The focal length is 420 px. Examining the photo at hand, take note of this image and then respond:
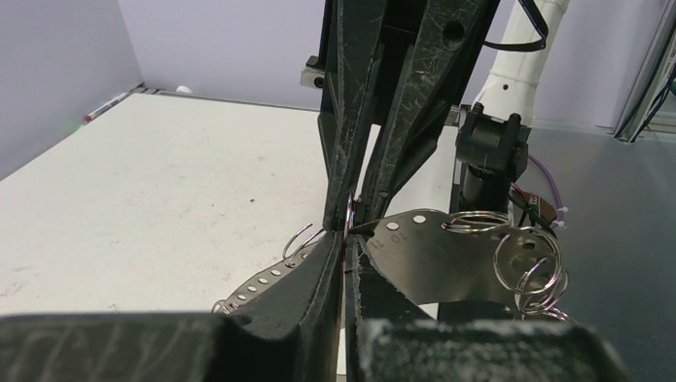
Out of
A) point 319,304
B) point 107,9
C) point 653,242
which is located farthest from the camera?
point 107,9

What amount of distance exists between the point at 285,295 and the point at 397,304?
24mm

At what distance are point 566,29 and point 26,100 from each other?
37.51 inches

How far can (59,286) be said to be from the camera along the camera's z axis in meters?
0.52

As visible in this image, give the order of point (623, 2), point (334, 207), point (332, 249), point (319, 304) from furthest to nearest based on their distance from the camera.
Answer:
point (623, 2), point (334, 207), point (332, 249), point (319, 304)

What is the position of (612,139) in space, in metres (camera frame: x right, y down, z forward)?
(0.503, -0.094, 0.742)

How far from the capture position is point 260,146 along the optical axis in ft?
2.49

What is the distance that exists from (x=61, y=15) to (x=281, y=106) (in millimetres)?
432

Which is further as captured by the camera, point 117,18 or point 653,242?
point 117,18

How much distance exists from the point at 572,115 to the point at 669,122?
205 mm

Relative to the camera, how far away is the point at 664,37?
2.068ft

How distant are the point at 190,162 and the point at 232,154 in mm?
72

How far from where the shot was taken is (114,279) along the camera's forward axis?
52.3cm

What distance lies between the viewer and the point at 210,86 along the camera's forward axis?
0.98 metres

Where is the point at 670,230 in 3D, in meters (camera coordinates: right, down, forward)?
(0.458, 0.055, 0.550)

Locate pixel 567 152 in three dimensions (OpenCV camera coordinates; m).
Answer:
(0.400, -0.068, 0.711)

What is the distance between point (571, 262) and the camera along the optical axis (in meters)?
0.51

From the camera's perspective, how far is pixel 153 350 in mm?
33

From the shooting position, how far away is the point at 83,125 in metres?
0.88

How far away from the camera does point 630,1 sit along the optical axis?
2.126ft

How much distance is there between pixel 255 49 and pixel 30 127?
17.22 inches

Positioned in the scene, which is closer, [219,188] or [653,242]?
[653,242]

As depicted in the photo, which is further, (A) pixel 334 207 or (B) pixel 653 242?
(B) pixel 653 242
